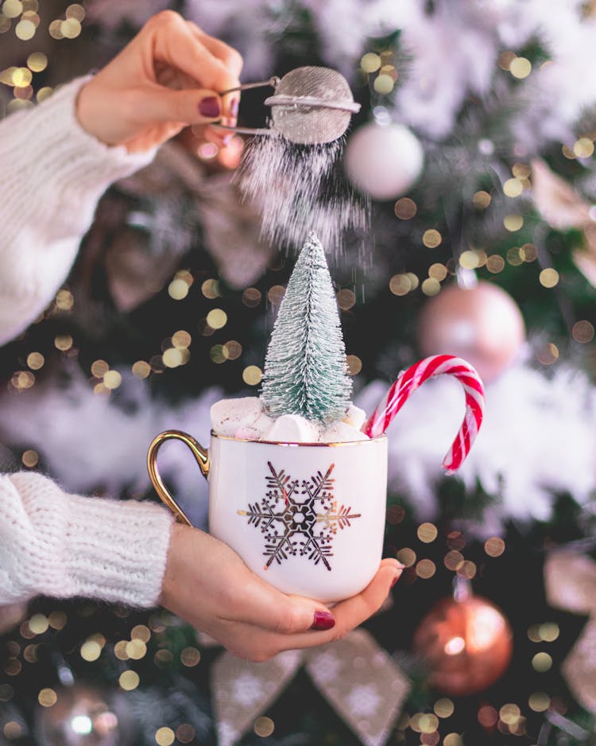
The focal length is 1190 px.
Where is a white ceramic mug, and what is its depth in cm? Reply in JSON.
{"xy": [292, 509], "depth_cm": 55.1}
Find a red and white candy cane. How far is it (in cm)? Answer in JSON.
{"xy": [419, 378], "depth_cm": 61.3}
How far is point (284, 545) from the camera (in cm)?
55.6
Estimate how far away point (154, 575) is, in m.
0.580
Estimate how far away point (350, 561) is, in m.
0.567
